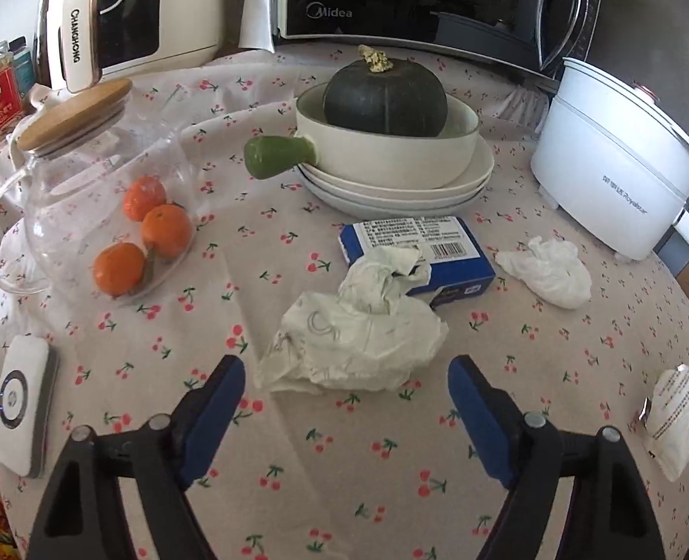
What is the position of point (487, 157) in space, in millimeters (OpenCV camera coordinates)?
(121, -103, 220)

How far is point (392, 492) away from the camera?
4.63 inches

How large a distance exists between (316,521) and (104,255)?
19.5cm

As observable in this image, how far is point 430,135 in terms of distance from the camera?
201mm

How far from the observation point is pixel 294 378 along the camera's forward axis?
149mm

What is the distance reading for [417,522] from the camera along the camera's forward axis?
10.8cm

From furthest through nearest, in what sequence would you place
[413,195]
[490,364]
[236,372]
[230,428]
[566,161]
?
1. [566,161]
2. [413,195]
3. [490,364]
4. [230,428]
5. [236,372]

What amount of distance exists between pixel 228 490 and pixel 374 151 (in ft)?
0.679

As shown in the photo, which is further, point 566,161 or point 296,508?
point 566,161

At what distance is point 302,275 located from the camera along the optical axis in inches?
7.63

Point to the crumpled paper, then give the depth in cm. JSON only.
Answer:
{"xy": [358, 344], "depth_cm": 11.8}

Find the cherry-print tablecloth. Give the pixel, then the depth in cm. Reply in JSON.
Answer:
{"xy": [338, 487], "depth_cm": 11.8}

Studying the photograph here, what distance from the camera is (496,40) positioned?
0.240 metres

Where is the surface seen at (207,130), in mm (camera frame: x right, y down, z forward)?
(-126, -138, 234)

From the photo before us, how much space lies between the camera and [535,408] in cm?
14.8

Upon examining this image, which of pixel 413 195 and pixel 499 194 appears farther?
pixel 499 194

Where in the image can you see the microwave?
[407,6]

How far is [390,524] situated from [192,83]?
0.360 metres

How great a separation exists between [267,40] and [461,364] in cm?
30.0

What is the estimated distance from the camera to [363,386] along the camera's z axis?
5.29 inches
